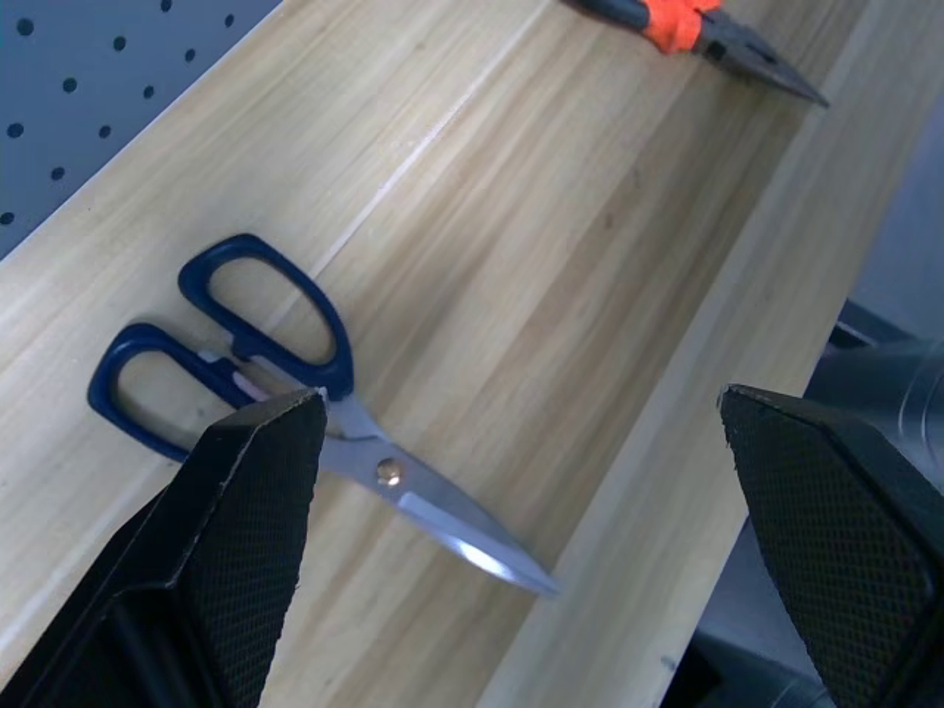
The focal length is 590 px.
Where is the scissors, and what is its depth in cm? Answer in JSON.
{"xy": [362, 453], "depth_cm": 21.3}
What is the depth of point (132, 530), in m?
0.064
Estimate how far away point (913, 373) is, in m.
0.360
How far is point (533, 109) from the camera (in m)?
0.266
